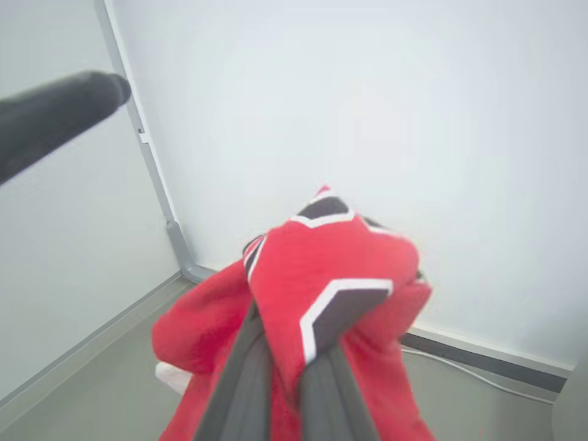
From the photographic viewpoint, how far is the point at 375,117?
52.3 cm

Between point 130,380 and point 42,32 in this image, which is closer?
point 42,32

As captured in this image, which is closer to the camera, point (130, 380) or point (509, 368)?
point (509, 368)

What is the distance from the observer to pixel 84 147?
671mm

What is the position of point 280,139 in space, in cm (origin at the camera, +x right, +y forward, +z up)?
(-2.8, 63.1, 16.6)

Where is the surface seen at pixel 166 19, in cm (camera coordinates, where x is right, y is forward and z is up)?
(-26.1, 63.0, 41.2)

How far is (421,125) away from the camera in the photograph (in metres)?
0.49

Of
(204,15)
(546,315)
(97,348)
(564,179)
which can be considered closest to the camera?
(564,179)

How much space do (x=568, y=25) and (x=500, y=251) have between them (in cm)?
32.4

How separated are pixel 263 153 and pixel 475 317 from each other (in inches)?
21.82

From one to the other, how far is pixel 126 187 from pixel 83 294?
291 millimetres

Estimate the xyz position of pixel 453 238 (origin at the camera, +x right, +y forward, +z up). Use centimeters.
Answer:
(28.7, 54.8, -3.3)

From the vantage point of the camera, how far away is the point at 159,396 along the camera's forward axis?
0.63m

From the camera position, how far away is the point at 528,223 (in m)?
0.48

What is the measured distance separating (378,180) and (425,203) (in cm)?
9.2

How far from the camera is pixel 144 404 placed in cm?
61.7

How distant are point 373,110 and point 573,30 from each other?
0.26m

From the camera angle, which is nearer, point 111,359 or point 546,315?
point 546,315

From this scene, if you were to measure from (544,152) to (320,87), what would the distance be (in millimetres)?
355

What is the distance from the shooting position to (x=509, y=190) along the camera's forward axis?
18.58 inches

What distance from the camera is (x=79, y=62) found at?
0.64 m

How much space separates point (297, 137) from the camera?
61.3 centimetres

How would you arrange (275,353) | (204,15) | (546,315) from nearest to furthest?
1. (275,353)
2. (546,315)
3. (204,15)
